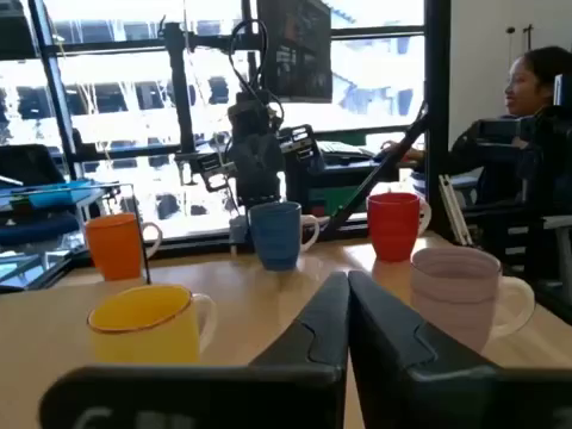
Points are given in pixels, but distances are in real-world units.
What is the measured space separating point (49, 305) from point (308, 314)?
0.526m

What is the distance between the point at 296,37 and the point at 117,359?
3.927 feet

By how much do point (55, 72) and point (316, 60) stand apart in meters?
2.686

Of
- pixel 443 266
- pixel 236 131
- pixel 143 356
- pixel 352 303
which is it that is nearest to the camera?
pixel 352 303

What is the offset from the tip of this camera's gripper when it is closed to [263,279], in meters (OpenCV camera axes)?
(-0.051, 0.085, 0.520)

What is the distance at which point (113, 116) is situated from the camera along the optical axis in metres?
3.262

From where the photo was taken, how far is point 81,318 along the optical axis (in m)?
0.461

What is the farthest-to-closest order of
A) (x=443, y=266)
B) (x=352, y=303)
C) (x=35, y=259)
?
1. (x=35, y=259)
2. (x=443, y=266)
3. (x=352, y=303)

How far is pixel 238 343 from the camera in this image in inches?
17.92

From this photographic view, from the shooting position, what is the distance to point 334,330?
6.9 cm

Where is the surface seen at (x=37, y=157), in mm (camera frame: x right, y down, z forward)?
(-1885, -430, 3031)

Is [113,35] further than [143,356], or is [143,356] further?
[113,35]

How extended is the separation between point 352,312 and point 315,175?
1.200 metres

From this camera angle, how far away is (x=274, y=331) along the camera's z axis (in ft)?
1.552

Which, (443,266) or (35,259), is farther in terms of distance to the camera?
(35,259)

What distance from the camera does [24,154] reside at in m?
3.010

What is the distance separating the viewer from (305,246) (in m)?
0.737

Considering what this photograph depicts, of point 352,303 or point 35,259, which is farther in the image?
point 35,259

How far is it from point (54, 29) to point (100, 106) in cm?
64.9

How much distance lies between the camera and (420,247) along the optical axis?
703mm

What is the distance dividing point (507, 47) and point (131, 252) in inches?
122.84

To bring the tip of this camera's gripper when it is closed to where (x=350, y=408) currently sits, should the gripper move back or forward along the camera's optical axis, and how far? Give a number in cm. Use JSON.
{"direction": "forward", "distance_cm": 22.8}

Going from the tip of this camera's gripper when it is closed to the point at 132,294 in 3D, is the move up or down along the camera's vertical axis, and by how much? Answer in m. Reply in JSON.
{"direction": "down", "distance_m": 0.057}

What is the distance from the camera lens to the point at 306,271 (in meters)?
0.645

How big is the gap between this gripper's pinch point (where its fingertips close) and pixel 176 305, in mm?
293

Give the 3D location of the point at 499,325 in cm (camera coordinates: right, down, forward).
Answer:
(21.7, 11.3, 37.6)

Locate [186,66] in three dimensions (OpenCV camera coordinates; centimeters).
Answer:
(-31.3, -47.0, 124.3)
